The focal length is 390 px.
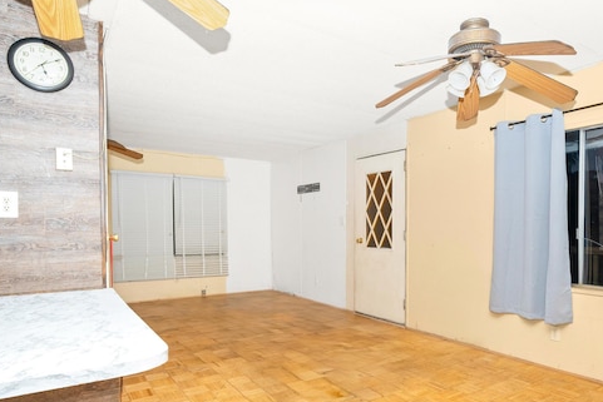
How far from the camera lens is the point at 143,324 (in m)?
1.26

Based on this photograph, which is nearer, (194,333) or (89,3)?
(89,3)

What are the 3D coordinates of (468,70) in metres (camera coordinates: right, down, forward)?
(0.92, -0.72, 2.14)

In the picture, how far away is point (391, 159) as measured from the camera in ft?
15.4

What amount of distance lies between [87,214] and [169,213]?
4.37 meters

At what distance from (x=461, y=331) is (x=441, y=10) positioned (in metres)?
2.99

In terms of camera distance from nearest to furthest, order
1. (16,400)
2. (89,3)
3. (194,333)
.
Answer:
(16,400)
(89,3)
(194,333)

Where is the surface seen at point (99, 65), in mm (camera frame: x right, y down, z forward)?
(-1054, -708, 2040)

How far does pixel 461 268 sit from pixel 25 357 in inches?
144

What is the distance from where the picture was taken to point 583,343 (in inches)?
117

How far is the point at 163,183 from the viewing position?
6.17 meters

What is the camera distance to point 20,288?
180 centimetres

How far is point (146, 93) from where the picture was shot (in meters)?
3.52

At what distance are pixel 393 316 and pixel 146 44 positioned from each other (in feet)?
12.4

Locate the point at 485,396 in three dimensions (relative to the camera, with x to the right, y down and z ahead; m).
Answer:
(1.26, 1.34, 2.68)

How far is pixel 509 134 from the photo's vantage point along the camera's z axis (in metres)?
3.42

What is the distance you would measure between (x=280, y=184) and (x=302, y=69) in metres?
4.08

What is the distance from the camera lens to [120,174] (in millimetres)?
5835

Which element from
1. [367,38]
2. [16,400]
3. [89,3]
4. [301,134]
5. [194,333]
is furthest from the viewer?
[301,134]

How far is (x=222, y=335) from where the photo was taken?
13.8 feet

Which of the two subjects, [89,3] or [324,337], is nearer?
[89,3]

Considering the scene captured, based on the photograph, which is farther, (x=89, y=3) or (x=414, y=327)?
(x=414, y=327)

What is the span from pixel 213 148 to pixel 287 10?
4.10 metres
